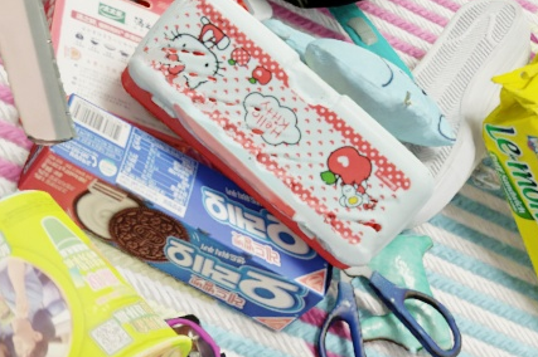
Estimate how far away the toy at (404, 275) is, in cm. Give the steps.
Edges: (412, 230), (412, 353)
Physical size ≈ 8.8 cm
Size in the image = 353 - 230 = 123 px
Focal length ≈ 1160 px
Distance from the camera = focal length × physical size / size in the image = 1160 × 8.8 / 123 = 83.0 cm
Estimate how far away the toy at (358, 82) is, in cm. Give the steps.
Edges: (275, 18), (438, 147)
Physical size ≈ 15.6 cm
Size in the image = √((438 - 275)² + (147 - 18)²) = 208 px
Distance from the camera = focal length × physical size / size in the image = 1160 × 15.6 / 208 = 87.0 cm
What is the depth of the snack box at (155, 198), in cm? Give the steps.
Edges: (33, 149), (318, 303)
Physical size ≈ 21.1 cm
Size in the image = √((318 - 33)² + (303 - 149)²) = 324 px
Distance from the camera = focal length × physical size / size in the image = 1160 × 21.1 / 324 = 75.5 cm
